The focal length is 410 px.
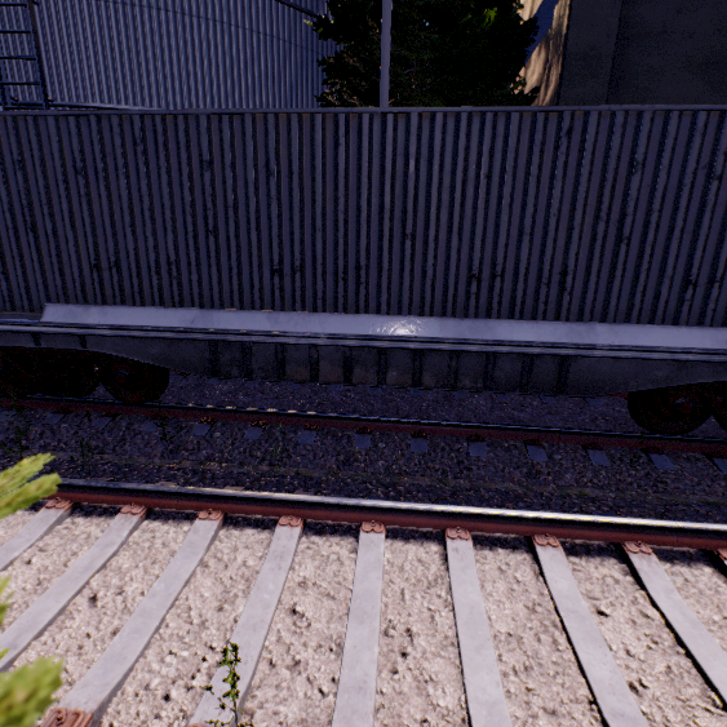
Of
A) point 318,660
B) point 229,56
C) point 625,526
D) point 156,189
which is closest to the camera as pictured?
point 318,660

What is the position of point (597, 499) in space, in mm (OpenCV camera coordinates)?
(2669, 1547, 4720)

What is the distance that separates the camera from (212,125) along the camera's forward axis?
4.99m

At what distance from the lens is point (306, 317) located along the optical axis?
541cm

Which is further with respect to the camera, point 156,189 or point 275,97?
point 275,97

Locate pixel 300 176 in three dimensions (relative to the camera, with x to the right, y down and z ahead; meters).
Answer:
(-0.77, -2.28, 5.02)

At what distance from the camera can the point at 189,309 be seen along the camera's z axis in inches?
219

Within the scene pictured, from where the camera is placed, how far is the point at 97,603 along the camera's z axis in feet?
10.1

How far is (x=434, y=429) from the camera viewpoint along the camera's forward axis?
5866 mm

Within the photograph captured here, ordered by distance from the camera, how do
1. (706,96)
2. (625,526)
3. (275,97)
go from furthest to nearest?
(275,97) > (706,96) > (625,526)

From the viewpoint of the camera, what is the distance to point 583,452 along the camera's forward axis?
5520 millimetres

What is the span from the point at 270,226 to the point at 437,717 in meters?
4.98

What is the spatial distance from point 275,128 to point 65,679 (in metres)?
5.35

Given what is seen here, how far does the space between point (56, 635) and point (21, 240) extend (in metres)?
5.18

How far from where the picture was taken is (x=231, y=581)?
332cm

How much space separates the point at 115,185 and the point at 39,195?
1.07 m

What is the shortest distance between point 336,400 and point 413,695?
4892 millimetres

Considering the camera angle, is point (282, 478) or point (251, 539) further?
point (282, 478)

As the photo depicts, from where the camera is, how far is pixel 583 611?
304 centimetres

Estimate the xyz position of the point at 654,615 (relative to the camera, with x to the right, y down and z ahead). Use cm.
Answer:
(216, 187, 308)

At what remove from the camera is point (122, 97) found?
1021 cm

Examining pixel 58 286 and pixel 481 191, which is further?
pixel 58 286

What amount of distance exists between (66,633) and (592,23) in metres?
11.8
